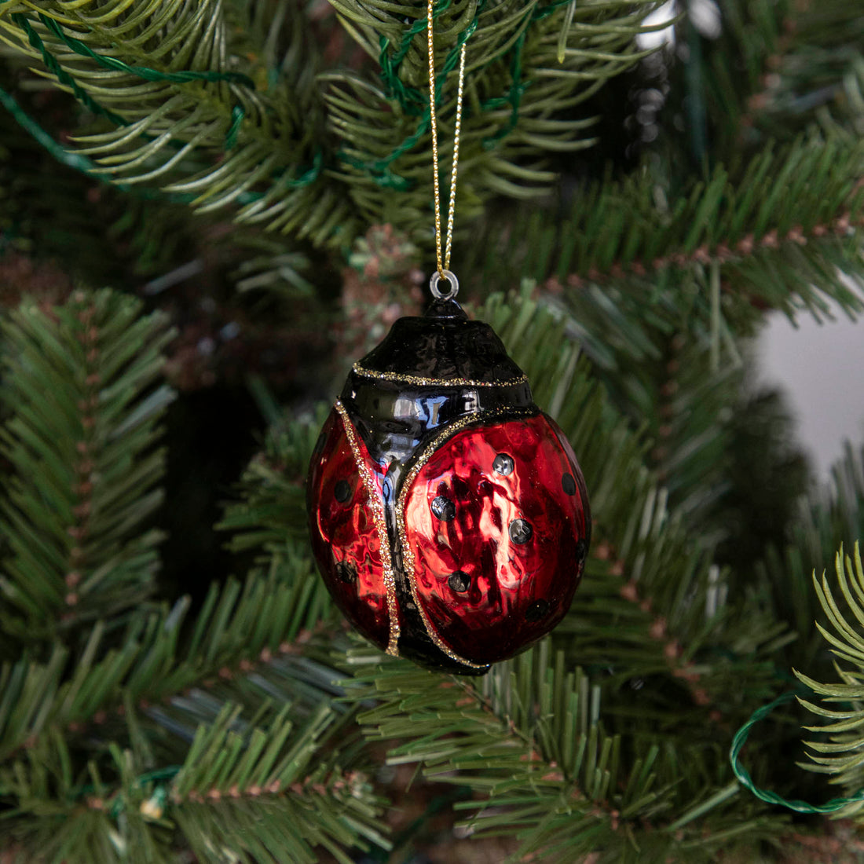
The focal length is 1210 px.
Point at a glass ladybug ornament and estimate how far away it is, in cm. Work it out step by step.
Position in the image: (445, 499)
Opposite edges: (434, 282), (473, 672)
Size in pixels = √((473 - 434)² + (672 - 282)²) = 392 px
Physical size ≈ 8.4 cm
Depth = focal length × physical size / size in pixels = 1210 × 8.4 / 392 = 25.9 cm
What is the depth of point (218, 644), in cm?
33.6
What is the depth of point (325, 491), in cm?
26.8
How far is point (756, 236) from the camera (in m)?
0.32
